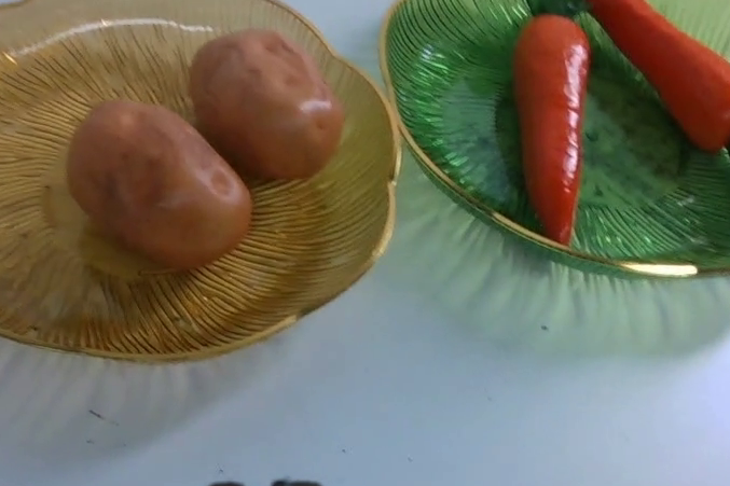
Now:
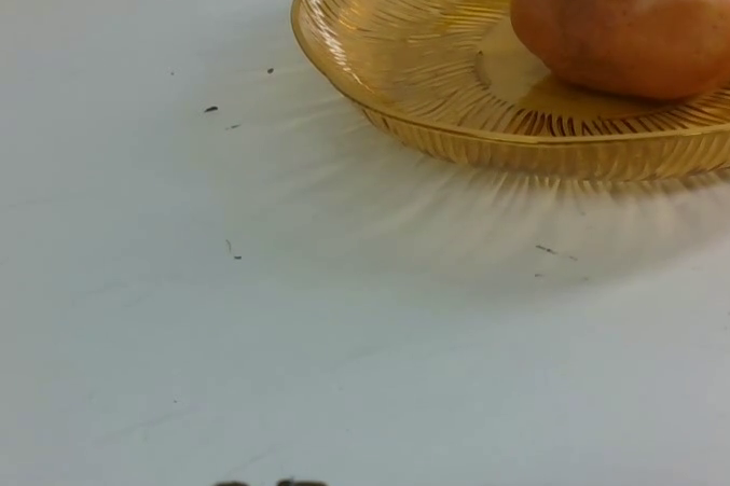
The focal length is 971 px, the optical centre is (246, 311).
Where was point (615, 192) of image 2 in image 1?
[147, 351]
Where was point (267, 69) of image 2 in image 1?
out of view
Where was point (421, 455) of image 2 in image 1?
out of view
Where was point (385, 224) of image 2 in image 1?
out of view
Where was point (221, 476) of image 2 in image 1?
out of view
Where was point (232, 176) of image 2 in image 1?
out of view
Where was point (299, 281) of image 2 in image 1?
out of view
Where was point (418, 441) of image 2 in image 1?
out of view
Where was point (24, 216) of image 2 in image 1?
out of view
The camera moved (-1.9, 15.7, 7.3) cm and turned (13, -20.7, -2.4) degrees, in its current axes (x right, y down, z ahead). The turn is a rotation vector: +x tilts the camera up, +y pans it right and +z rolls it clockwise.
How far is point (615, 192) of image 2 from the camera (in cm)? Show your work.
In image 1: (147, 351)
Lens distortion: small
Without the rotation = (147, 351) rotated by (-13, 20.7, 2.4) degrees = (502, 588)
Disparity in y = 588 - 192 = 396 px
Pixels from centre = 588 - 311 = 277 px
Depth = (focal length × move down - pixels from centre × move ahead) / disparity = (971 × 15.7 - 277 × 7.3) / 396 = (15244.7 - 2022.1) / 396 = 13222.6 / 396 = 33.4 cm
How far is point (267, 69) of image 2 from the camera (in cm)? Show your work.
In image 1: out of view, so can't triangulate
Estimated depth ≈ 44.0 cm
